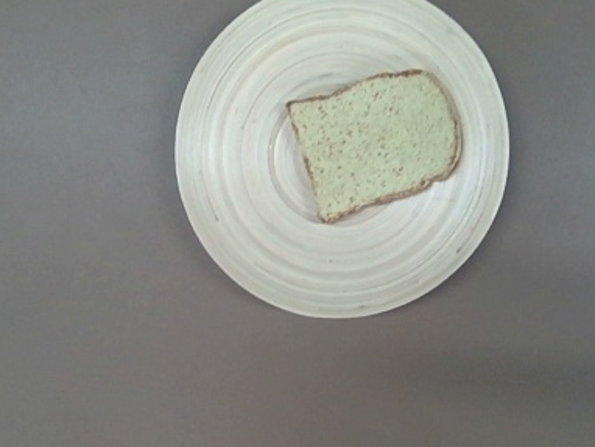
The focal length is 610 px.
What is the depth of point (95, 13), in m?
0.576
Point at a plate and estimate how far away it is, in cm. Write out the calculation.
Location: (315, 38)
Endpoints: (176, 148), (508, 148)
Apparent span = 508 − 176 = 332 px
Actual span ≈ 30.0 cm
Distance = focal length × actual span ÷ apparent span = 610 × 30.0 ÷ 332 = 55.1 cm
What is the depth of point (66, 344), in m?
0.632
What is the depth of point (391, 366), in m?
0.617
